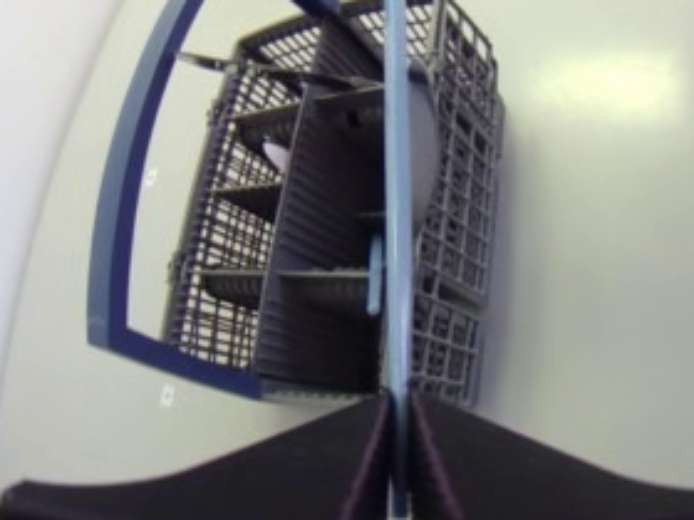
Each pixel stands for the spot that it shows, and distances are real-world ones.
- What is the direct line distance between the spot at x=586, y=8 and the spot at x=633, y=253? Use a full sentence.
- The vector from the spot at x=586, y=8 to the spot at x=633, y=253 has a length of 7.4 in.
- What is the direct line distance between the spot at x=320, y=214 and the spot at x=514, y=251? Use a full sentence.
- The vector from the spot at x=320, y=214 to the spot at x=514, y=251 has a length of 4.8 in.
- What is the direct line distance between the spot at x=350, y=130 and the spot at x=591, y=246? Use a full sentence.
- The vector from the spot at x=350, y=130 to the spot at x=591, y=246 has a length of 6.2 in.
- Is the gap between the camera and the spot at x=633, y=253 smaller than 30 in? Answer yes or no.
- yes
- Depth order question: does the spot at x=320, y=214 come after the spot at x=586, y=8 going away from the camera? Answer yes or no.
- no
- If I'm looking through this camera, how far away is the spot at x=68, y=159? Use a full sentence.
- Along the camera's viewing axis, the spot at x=68, y=159 is 27.7 in out.
